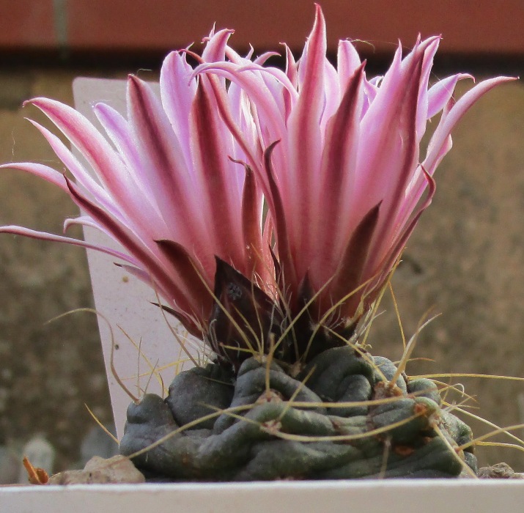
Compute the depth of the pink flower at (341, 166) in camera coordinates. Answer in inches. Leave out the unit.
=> 4.8
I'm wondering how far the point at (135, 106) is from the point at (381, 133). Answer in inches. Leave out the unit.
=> 1.2
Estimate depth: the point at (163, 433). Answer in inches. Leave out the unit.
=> 4.6
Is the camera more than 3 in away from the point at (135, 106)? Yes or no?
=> yes
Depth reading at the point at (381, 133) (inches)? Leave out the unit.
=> 4.8
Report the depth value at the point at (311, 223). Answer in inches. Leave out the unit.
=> 4.9
